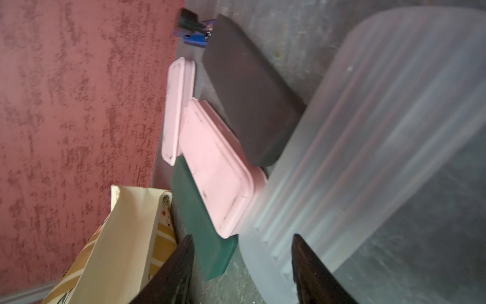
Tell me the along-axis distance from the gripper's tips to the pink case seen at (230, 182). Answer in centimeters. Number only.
8.9
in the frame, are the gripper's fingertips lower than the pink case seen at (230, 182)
yes
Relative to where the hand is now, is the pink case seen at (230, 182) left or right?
left
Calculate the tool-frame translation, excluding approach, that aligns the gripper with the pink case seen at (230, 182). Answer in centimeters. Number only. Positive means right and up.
(-1.2, -2.5)
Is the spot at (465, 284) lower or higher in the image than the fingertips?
lower
